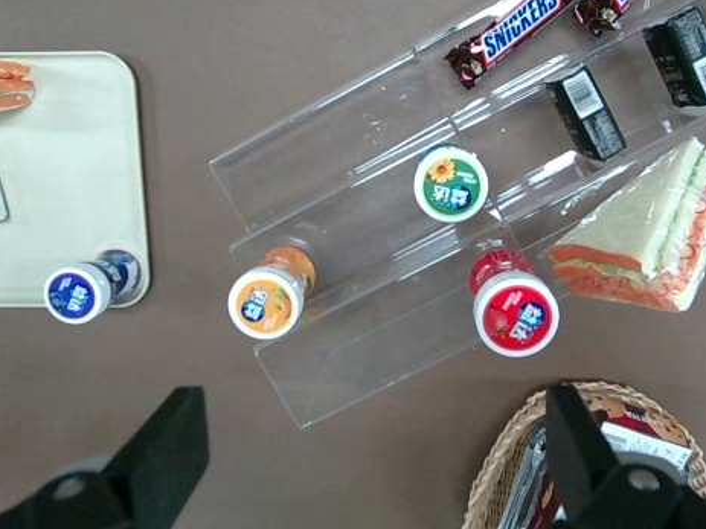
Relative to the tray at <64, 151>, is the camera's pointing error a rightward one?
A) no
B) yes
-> B) yes
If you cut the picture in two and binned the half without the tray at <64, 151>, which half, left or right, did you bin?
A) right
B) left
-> A) right
